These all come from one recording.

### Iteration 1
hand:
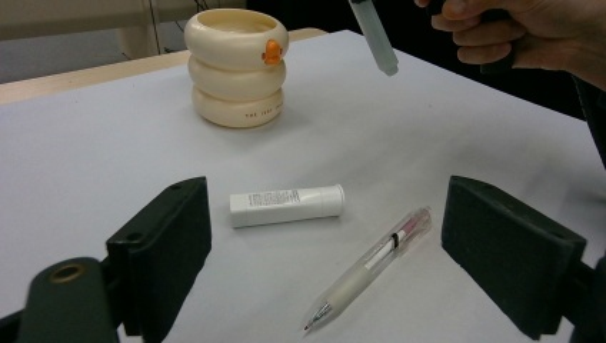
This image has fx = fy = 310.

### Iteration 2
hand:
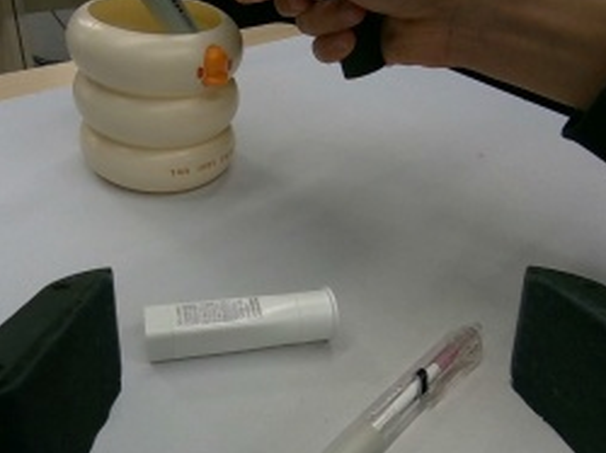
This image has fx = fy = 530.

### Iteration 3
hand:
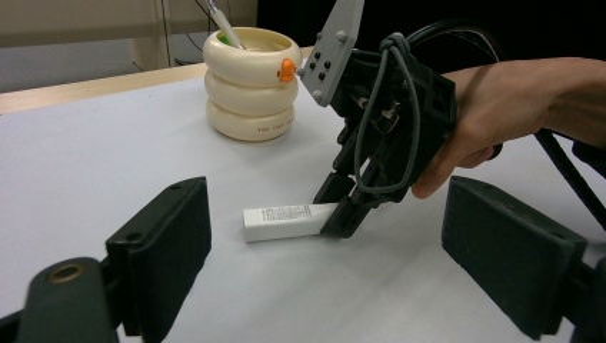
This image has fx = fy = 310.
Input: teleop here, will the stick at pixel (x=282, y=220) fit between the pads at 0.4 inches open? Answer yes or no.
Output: no
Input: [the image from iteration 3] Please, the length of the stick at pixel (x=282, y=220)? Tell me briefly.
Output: Roughly 2.6 inches at its longest.
